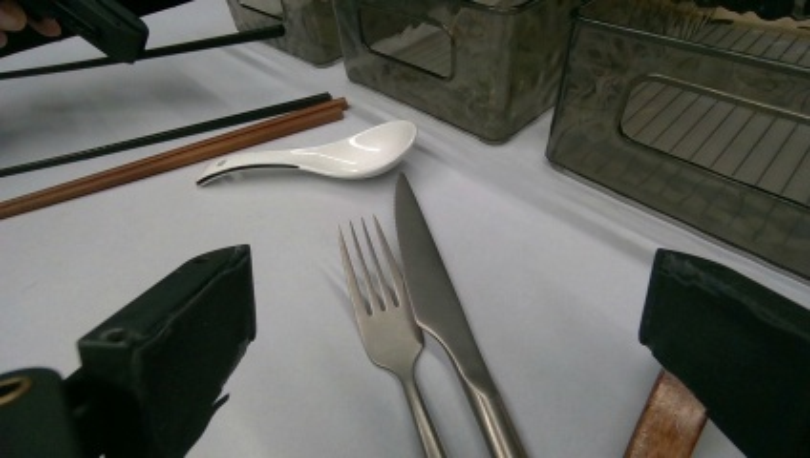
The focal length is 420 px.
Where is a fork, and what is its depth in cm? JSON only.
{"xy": [386, 321], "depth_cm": 16.7}
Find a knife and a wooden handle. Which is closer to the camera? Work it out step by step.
Knife: at (434, 298), depth: about 17.1 cm
Wooden handle: at (671, 424), depth: about 12.3 cm
Depths: 12.3 < 17.1
Closer to the camera: wooden handle
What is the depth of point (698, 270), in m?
0.077
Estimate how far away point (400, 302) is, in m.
0.174
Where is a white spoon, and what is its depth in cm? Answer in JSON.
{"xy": [363, 155], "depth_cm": 22.9}
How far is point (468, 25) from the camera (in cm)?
20.8
